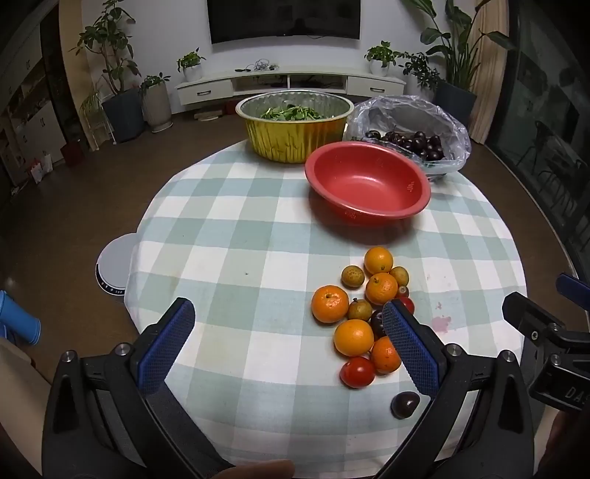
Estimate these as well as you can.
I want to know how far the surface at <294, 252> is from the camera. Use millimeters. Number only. 298
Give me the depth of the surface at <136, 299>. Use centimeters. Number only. 25.1
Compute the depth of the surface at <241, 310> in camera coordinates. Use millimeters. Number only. 247
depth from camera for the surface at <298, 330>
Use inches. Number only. 9.0
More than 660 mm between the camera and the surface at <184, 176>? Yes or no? no
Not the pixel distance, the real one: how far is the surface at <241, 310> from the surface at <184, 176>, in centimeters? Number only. 32.1
